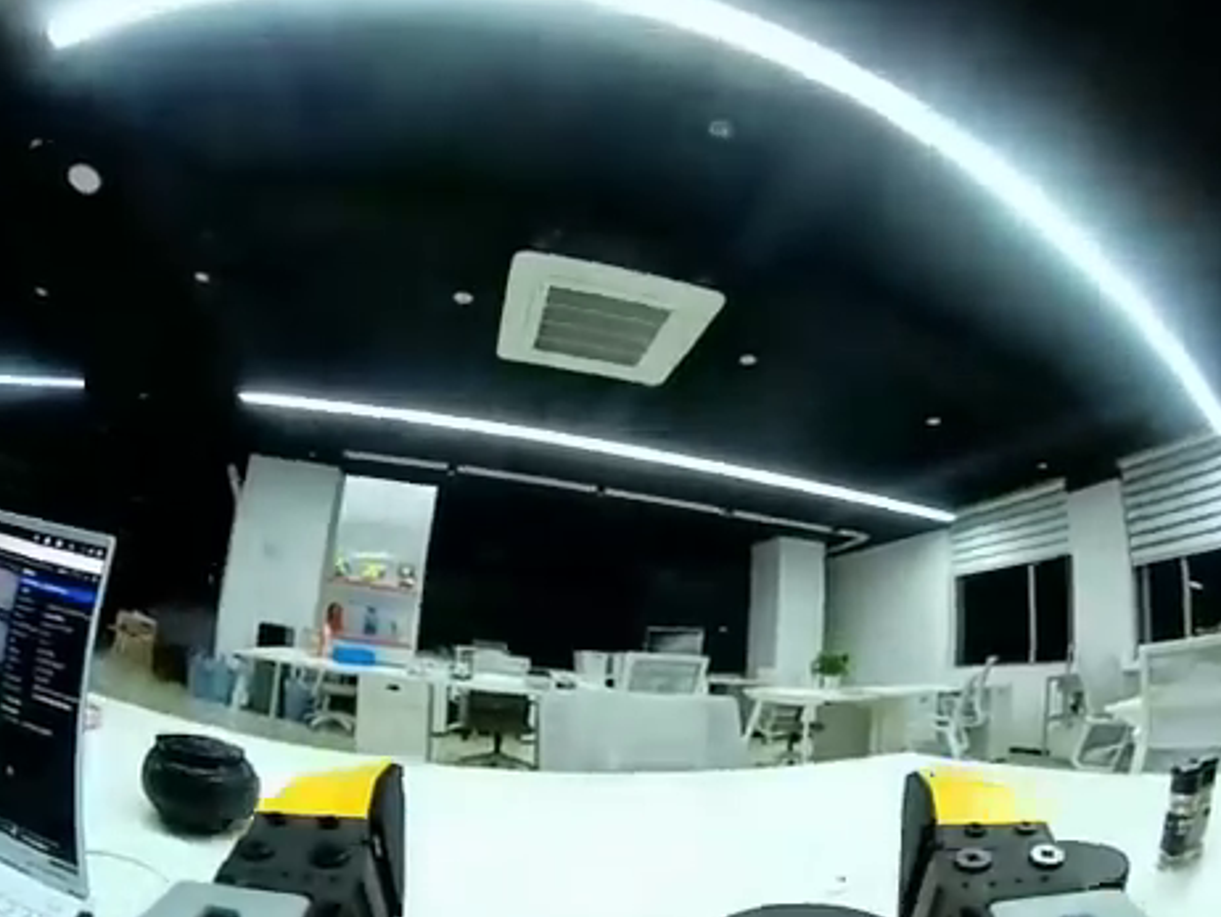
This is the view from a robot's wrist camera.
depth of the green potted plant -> 429.3 cm
